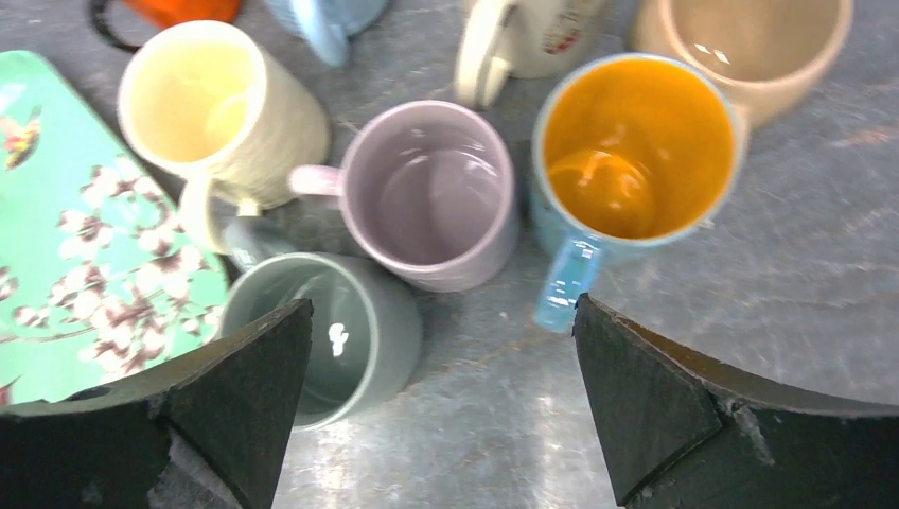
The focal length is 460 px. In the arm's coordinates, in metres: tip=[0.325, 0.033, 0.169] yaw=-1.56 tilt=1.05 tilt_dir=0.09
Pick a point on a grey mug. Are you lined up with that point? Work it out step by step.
Grey mug: pixel (385, 312)
Going straight down, the gripper lands at: (477, 319)
Offset right in the picture ≈ -0.043 m
Offset up in the picture ≈ 0.001 m
Picture right, in the arm's axes = (cos(yaw), sin(yaw)) = (cos(-1.56), sin(-1.56)) = (0.011, -1.000)
Picture up, in the arm's axes = (-sin(yaw), cos(yaw)) = (1.000, 0.011)
Move = offset right × picture right + offset up × picture up = -0.043 × (0.011, -1.000) + 0.001 × (1.000, 0.011) = (0.001, 0.043) m
Target = tip + move = (0.325, 0.033) + (0.001, 0.043) = (0.326, 0.076) m
Distance to move = √(0.001² + 0.043²) = 0.043 m
Lined up (within 0.02 m)? 0.043 ≥ 0.02, so no
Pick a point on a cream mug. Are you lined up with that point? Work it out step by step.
Cream mug: pixel (223, 121)
Going straight down, the gripper lands at: (477, 319)
Offset right in the picture ≈ -0.188 m
Offset up in the picture ≈ 0.147 m
Picture right, in the arm's axes = (cos(yaw), sin(yaw)) = (cos(-1.56), sin(-1.56)) = (0.011, -1.000)
Picture up, in the arm's axes = (-sin(yaw), cos(yaw)) = (1.000, 0.011)
Move = offset right × picture right + offset up × picture up = -0.188 × (0.011, -1.000) + 0.147 × (1.000, 0.011) = (0.145, 0.190) m
Target = tip + move = (0.325, 0.033) + (0.145, 0.190) = (0.470, 0.223) m
Distance to move = √(0.145² + 0.190²) = 0.239 m
Lined up (within 0.02 m)? 0.239 ≥ 0.02, so no
